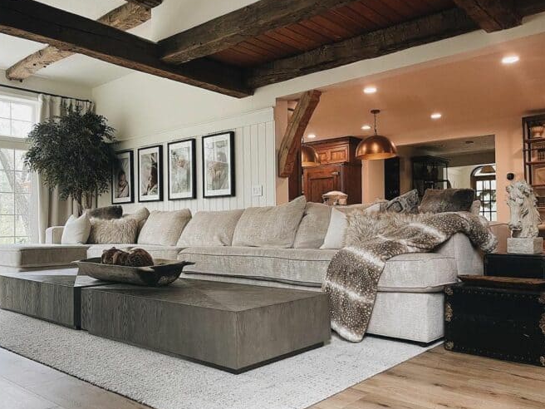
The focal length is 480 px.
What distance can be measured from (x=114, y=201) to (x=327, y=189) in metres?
4.08

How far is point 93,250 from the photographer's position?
5.08m

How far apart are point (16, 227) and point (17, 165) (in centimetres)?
91

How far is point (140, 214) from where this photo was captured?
588cm

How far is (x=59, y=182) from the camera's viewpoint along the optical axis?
6697 mm

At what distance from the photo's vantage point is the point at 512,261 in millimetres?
2552

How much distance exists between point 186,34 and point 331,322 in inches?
113

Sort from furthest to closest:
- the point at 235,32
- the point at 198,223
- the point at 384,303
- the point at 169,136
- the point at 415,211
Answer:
the point at 169,136 > the point at 198,223 > the point at 235,32 > the point at 415,211 > the point at 384,303

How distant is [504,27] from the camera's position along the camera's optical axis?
139 inches

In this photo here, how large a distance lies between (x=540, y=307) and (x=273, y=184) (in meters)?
3.29

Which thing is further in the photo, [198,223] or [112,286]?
[198,223]

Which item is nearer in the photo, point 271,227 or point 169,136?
point 271,227

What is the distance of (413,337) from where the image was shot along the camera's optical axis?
8.58ft

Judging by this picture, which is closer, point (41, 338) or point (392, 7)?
point (41, 338)

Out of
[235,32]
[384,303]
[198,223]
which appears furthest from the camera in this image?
[198,223]

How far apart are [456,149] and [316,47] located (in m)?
7.07

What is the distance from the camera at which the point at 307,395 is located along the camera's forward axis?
1858mm

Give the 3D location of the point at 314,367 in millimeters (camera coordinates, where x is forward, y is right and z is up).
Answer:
(2230, 197, -761)

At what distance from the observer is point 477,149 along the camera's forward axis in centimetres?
1084

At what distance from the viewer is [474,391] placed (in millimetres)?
1900

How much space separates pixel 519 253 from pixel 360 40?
2.58m

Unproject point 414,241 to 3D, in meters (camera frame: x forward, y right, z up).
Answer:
(2.79, 0.83, -0.22)

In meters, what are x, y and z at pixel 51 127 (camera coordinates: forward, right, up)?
(6.63, -3.02, 1.05)
